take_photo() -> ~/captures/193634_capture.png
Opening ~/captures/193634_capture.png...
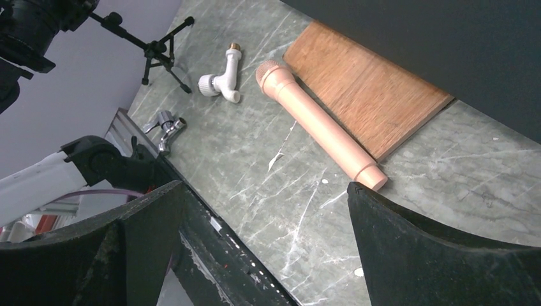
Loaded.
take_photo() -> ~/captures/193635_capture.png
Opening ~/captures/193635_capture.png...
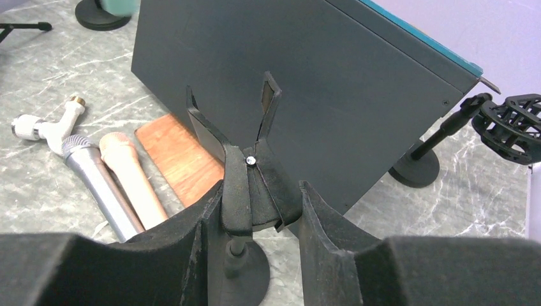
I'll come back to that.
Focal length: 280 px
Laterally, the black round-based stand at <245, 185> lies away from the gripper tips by 8 millimeters to the left.
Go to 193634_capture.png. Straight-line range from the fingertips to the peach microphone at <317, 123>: 194 millimeters.
